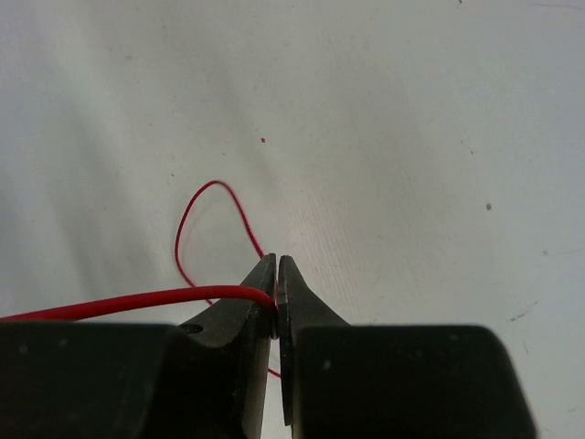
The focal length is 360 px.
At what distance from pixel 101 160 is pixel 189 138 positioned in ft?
0.28

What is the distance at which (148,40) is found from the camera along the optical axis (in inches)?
13.22

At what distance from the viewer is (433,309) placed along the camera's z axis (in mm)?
342

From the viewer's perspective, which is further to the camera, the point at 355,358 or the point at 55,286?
the point at 55,286

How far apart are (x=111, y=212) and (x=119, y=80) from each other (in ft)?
0.41

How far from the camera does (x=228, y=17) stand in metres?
0.34

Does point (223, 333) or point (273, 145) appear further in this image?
point (273, 145)

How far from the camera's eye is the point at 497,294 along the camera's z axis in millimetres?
346

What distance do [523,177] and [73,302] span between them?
1.463 feet

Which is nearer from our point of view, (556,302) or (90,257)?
(90,257)

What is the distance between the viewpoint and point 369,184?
34.2cm

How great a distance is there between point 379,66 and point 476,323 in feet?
0.87

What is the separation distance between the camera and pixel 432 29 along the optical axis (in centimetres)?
35.0

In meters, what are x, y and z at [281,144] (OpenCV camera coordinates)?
(-0.011, -0.077, 0.339)

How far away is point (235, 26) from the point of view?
13.41 inches

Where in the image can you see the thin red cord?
(137, 300)

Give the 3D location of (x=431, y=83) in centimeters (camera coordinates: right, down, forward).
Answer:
(13.6, -13.9, 34.9)

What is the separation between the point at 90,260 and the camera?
1.073 feet
